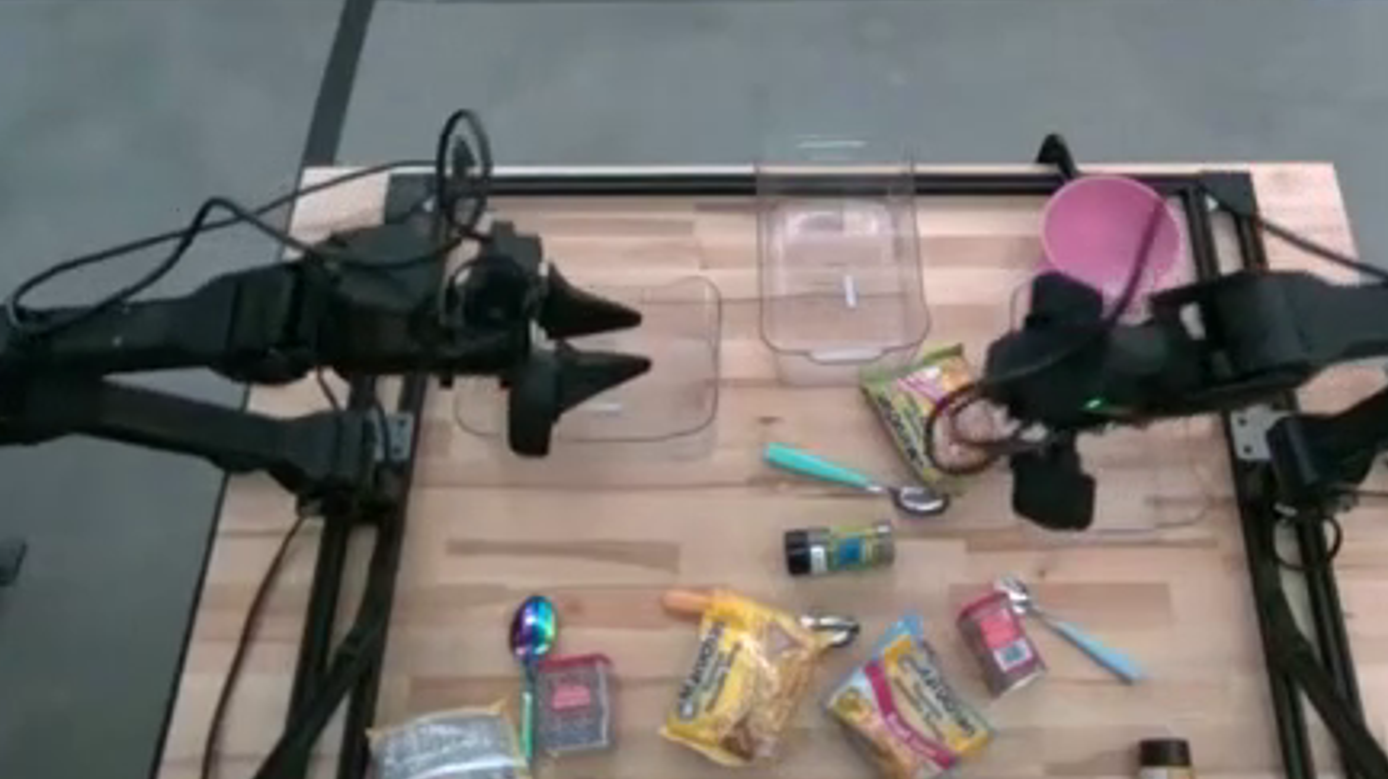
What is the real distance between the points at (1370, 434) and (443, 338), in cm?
72.7
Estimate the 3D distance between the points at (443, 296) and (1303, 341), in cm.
55.0
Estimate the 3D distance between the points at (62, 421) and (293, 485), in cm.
18.8
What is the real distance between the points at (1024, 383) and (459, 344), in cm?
38.4
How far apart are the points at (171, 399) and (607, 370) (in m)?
0.39
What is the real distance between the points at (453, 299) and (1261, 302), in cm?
52.1
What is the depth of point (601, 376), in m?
0.72
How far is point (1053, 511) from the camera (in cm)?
71.6
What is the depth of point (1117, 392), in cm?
61.9
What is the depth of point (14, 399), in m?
0.70
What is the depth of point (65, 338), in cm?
67.4
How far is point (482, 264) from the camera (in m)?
0.68
